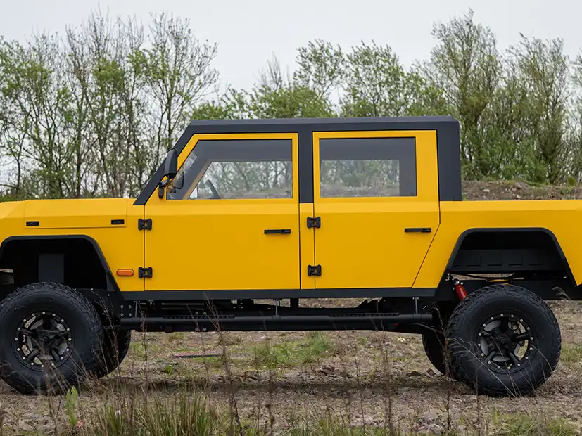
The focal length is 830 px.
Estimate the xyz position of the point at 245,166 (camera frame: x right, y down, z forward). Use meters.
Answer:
(-0.37, -0.42, 6.76)

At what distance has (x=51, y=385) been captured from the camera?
19.9 ft

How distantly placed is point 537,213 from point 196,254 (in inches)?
105

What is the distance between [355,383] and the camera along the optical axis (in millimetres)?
7505

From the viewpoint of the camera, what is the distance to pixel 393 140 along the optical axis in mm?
6767

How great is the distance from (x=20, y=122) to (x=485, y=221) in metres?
21.3

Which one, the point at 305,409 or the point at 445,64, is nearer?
the point at 305,409

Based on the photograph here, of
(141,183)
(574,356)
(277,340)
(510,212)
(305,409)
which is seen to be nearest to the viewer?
(305,409)

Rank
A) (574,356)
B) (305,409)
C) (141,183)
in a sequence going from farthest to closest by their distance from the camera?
(141,183) > (574,356) > (305,409)

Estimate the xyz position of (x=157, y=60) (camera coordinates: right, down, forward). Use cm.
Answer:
(-416, -495, 2613)

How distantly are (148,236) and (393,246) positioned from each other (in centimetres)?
193

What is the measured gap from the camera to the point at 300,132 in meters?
6.73

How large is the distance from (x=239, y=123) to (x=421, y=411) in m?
2.69

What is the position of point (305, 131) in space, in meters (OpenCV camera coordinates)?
(0.11, -0.70, 6.73)

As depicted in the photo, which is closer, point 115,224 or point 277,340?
point 115,224

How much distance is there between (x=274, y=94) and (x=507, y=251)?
20.5 meters

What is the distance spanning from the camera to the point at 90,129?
83.4 ft

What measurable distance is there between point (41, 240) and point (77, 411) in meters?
1.82

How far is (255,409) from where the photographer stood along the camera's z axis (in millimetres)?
5709

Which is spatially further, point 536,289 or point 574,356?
point 574,356

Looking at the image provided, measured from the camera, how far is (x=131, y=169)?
25.5 meters

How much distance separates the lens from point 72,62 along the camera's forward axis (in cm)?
2679

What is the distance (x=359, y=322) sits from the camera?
6.61 metres
